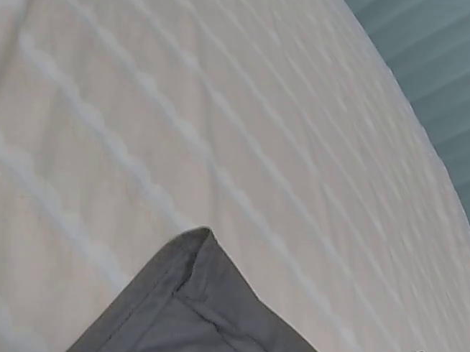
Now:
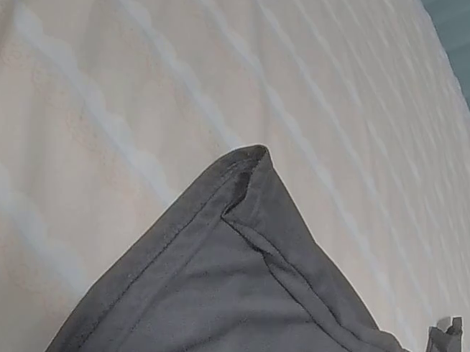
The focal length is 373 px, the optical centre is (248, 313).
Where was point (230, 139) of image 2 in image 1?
[180, 222]
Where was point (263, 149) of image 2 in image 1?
[207, 231]
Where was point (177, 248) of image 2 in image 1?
[130, 327]
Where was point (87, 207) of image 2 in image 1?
[47, 297]
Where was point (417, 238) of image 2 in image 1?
[384, 290]
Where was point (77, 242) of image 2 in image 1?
[38, 327]
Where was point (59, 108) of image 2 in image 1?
[20, 211]
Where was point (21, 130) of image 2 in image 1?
out of view
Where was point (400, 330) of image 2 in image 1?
out of view
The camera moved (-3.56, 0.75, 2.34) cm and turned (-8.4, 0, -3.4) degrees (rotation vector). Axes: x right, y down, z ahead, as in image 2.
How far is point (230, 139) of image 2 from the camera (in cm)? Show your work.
In image 1: (180, 222)
Lens distortion: too large to triangulate
Depth by eye ≈ 25.5 cm
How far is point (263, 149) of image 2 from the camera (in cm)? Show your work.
In image 1: (207, 231)
Lens distortion: too large to triangulate
Depth by eye ≈ 24.0 cm
